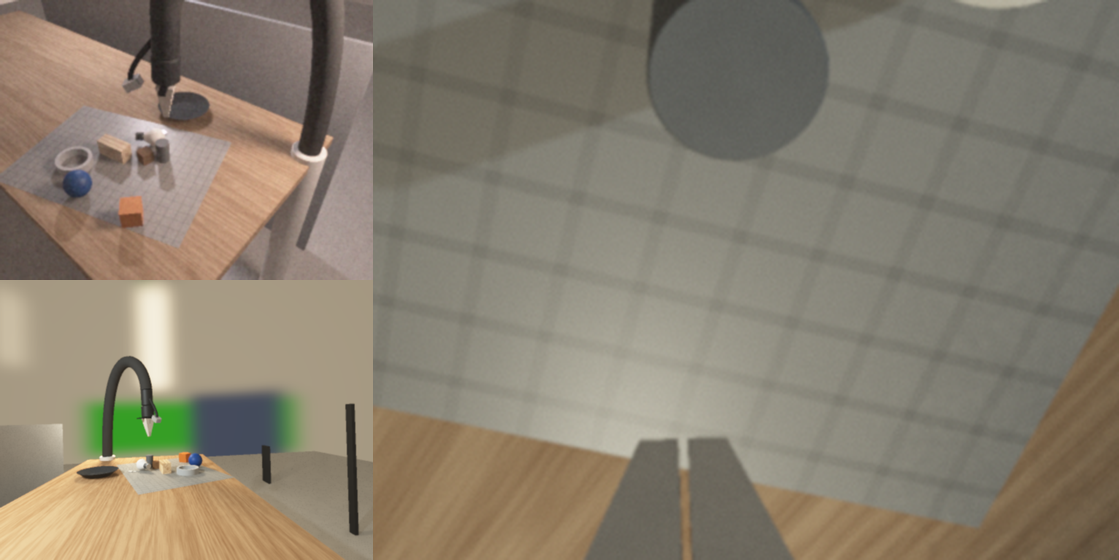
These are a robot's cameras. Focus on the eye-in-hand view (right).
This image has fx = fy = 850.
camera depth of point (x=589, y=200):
24.0 centimetres.
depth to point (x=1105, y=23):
22.7 centimetres.
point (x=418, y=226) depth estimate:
24.0 centimetres.
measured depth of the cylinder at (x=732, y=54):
16.4 centimetres.
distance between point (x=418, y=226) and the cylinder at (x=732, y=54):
12.3 centimetres.
